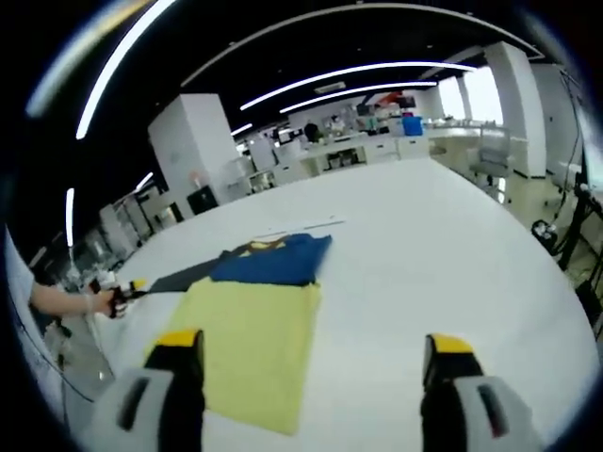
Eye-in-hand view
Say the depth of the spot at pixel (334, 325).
25.7 cm.
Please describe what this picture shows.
A wide-angle view shows several pieces of fabric spread on a white table between gripper fingers, with a person's arm at the left and a cluttered workspace in the background.
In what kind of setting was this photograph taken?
A large indoor workspace
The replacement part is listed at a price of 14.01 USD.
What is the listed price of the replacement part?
The listed price of the replacement part is 14.01 USD.
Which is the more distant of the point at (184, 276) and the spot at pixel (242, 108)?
The spot at pixel (242, 108).
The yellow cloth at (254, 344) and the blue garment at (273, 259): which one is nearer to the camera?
The yellow cloth.
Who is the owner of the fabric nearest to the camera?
The photo cannot tell.
